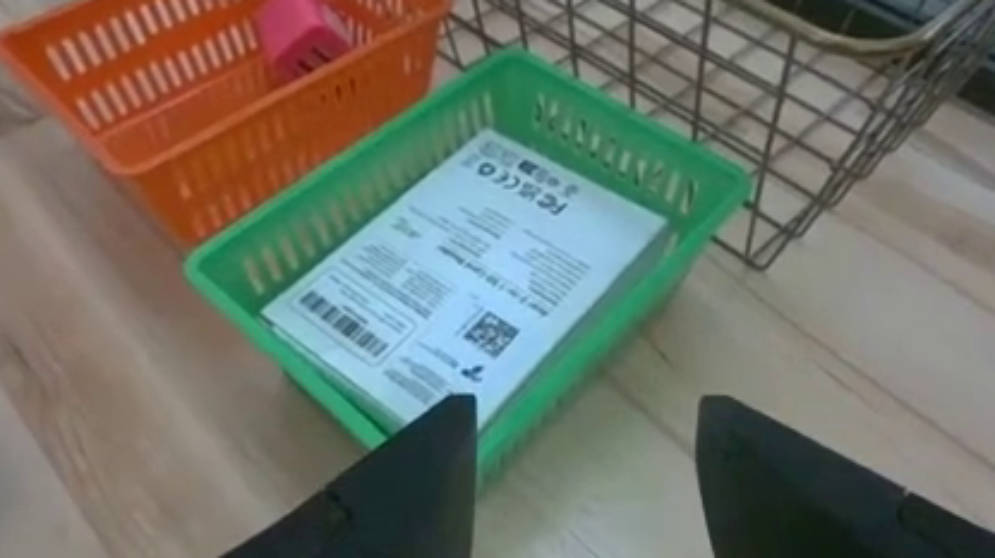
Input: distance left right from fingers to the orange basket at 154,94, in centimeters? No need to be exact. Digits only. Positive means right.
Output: -18
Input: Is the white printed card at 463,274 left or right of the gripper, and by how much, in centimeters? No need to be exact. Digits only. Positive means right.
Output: -3
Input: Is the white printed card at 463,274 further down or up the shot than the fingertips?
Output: up
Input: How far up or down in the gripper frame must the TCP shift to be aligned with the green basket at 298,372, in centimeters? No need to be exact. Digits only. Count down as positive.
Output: 4
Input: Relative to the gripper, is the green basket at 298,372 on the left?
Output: yes
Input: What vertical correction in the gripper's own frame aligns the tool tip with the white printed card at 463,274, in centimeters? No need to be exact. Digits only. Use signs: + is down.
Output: 3
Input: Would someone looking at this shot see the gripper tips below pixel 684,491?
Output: no
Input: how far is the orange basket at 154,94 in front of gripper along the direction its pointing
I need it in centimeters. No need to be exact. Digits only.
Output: 27
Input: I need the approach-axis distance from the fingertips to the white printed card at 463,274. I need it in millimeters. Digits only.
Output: 150
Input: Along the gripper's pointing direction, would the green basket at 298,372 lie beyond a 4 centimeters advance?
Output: yes
